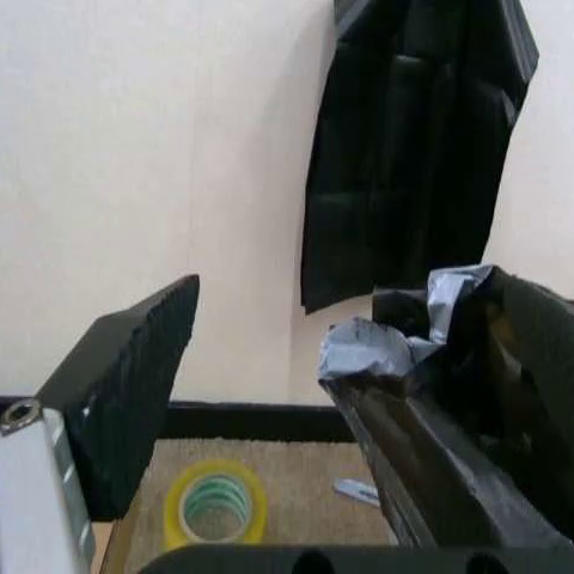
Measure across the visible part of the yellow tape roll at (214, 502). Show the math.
Real size ≈ 12.2 cm
Endpoints: (164, 506), (265, 499)
Size in the image = √((265 − 164)² + (506 − 499)²) = 101 px
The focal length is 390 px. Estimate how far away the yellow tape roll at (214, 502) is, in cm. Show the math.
Depth = focal length × real size / size in the image = 390 × 12.2 / 101 = 47.1 cm
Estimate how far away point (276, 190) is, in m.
0.506
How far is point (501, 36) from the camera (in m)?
0.420
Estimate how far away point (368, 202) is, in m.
0.490
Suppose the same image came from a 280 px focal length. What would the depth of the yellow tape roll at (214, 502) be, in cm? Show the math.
Depth = focal length × real size / size in the image = 280 × 12.2 / 101 = 33.8 cm
